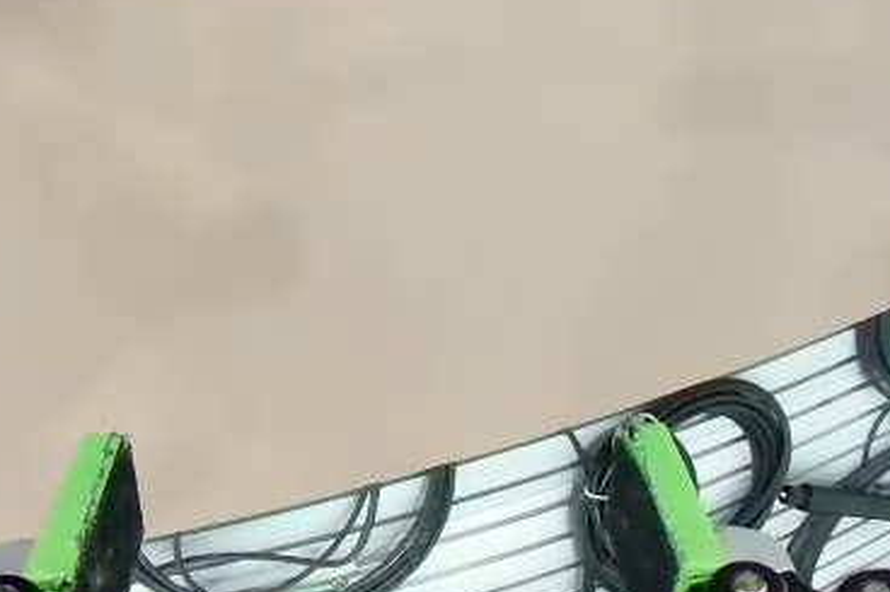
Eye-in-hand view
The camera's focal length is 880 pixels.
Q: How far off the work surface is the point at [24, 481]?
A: About 0.0 centimetres.
